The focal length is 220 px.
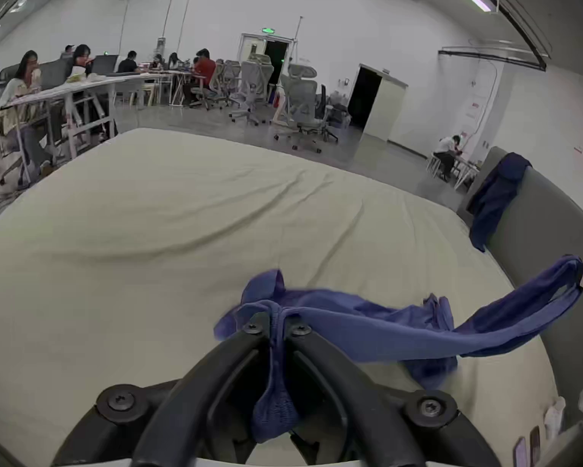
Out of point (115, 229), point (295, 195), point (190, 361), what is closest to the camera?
point (190, 361)

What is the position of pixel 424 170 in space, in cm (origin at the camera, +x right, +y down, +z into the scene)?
(362.6, -164.8, 503.9)

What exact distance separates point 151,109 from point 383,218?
4.50 m

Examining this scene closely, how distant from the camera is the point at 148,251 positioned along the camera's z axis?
0.36 m

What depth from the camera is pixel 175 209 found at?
48.1 centimetres

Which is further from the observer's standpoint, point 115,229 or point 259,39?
point 259,39

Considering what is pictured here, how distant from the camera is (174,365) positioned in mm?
238

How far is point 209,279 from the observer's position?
36.9cm

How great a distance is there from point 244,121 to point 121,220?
3.62 meters

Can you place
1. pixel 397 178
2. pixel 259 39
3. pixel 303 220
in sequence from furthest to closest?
pixel 259 39
pixel 397 178
pixel 303 220

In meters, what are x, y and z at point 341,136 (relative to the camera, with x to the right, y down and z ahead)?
(1.192, -2.219, 4.618)

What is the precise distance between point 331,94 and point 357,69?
1205 millimetres

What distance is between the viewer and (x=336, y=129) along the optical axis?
16.985 ft

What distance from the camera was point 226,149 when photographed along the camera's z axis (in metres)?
0.87

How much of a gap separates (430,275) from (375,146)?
5.35m

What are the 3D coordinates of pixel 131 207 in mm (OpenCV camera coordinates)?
(-394, -58, 436)

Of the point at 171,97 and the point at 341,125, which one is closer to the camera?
the point at 171,97

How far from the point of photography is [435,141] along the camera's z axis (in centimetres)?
626.1

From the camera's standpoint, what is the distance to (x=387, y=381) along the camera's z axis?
11.73 inches

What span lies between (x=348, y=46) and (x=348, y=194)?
6627mm

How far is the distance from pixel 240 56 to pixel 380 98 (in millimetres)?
4483

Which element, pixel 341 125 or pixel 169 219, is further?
pixel 341 125

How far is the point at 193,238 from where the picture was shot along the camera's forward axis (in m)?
0.43
